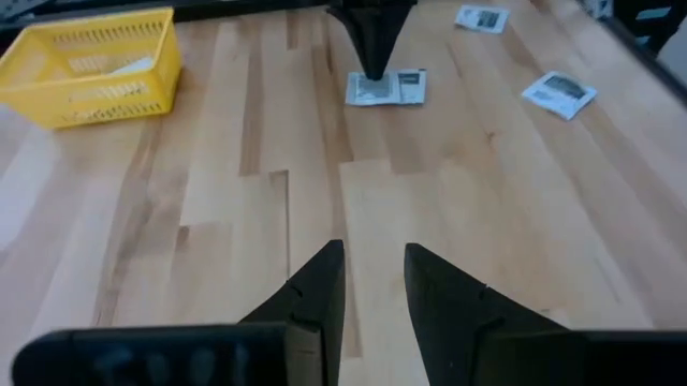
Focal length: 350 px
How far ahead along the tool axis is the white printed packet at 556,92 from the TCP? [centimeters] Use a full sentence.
Only counting the approach direction, the white printed packet at 556,92 is forward of the fingertip plane by 24.4 cm.
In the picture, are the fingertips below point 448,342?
No.
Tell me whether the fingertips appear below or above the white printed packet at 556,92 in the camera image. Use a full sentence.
The fingertips appear below the white printed packet at 556,92 in the camera image.
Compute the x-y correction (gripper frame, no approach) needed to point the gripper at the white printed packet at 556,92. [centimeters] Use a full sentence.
The alignment correction needed for the white printed packet at 556,92 in the gripper's own frame is 18.8 cm to the right and 3.6 cm up.
